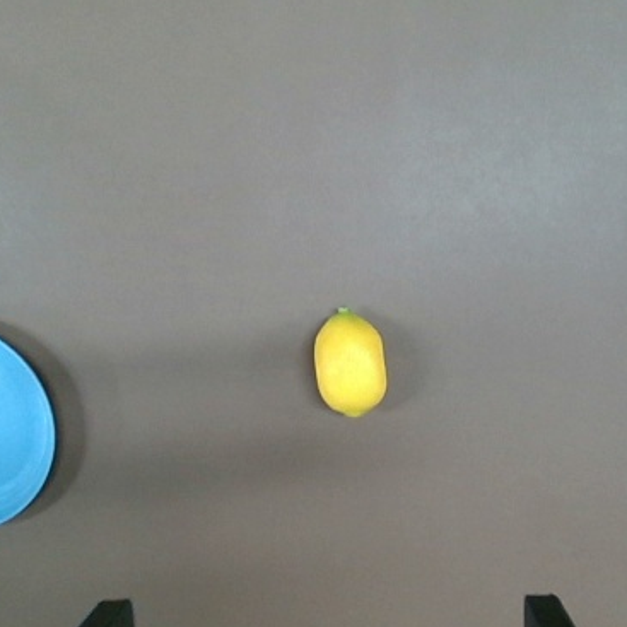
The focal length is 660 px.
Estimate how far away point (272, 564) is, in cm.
63.0
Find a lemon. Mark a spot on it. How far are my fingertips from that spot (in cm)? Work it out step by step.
Where the fingertips would meet: pixel (331, 605), depth ≈ 16.4 cm
Lemon: pixel (349, 357), depth ≈ 53.6 cm
Ahead = object depth - fingertip depth = 53.6 - 16.4 = 37.2 cm
Right of the fingertips ≈ -1.0 cm
Down from the fingertips ≈ -6.5 cm
Total distance = √(ahead² + right² + down²) = √(37.2² + (-1.0)² + (-6.5)²) = 37.8 cm
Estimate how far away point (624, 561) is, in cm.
62.3
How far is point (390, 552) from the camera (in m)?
0.626
